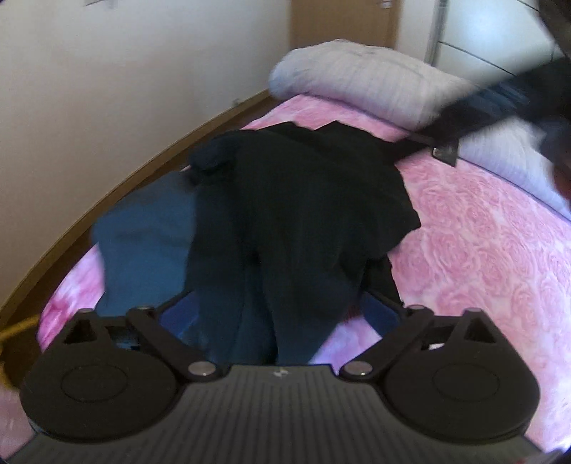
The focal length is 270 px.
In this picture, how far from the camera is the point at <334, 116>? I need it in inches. 26.9 inches.
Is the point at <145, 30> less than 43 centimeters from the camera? No.
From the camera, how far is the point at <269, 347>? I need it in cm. 21.4 centimeters.
